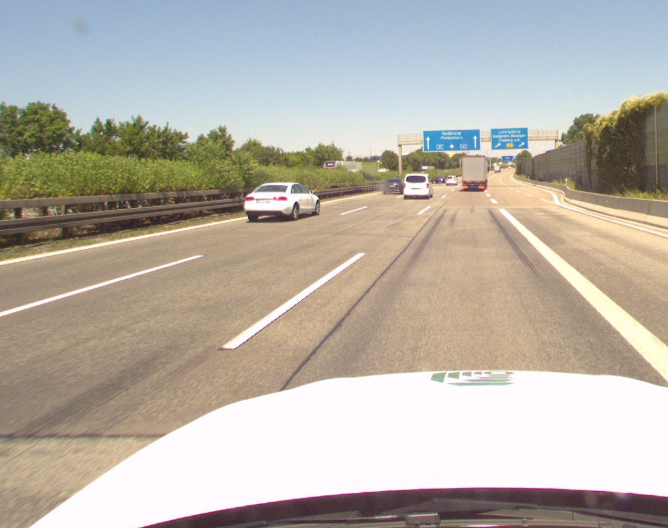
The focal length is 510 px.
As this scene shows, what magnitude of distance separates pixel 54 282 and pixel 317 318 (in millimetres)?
5528

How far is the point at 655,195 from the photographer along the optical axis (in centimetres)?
1689

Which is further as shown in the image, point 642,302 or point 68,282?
point 68,282

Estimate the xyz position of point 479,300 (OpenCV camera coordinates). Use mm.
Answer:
(1868, 473, 6375)

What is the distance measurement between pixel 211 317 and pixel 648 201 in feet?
49.9

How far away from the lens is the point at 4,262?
1256 cm

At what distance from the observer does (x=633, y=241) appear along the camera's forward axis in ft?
36.2

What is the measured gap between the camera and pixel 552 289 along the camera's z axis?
6627 millimetres

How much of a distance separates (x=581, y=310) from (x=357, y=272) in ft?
13.1

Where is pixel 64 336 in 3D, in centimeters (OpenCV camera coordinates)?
(-253, 64, 613)

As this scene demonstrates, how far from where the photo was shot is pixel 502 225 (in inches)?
644

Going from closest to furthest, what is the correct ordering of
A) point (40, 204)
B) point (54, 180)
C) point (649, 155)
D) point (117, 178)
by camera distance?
point (40, 204)
point (54, 180)
point (117, 178)
point (649, 155)

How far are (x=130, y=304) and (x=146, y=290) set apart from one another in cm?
83

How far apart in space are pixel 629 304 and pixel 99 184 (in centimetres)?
1464

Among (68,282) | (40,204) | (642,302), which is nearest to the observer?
(642,302)

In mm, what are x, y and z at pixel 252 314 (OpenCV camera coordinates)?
(-851, 535, 6541)

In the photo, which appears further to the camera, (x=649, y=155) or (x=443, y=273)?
(x=649, y=155)

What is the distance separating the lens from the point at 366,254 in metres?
10.9

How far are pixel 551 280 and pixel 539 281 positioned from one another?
21 cm

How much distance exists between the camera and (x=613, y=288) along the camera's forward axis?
253 inches

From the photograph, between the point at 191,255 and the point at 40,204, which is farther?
the point at 40,204

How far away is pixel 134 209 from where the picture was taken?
1770 cm

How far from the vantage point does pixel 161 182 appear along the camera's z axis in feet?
61.6
